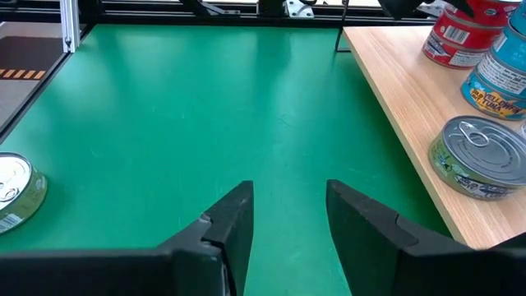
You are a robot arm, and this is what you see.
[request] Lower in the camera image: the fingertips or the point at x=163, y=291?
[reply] The point at x=163, y=291 is lower in the camera image.
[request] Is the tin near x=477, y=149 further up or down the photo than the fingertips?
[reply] The tin near x=477, y=149 is further up in the photo.
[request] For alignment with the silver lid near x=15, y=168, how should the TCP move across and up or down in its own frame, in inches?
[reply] Shift 10.7 inches to the left and 2.4 inches down.
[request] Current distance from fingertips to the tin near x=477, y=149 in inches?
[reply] About 9.7 inches.
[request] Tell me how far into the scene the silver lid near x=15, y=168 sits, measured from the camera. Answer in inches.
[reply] It's 11.0 inches away.
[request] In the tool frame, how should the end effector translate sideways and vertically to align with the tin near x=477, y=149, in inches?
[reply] The alignment correction needed for the tin near x=477, y=149 in gripper coordinates is 7.8 inches to the right and 1.4 inches down.
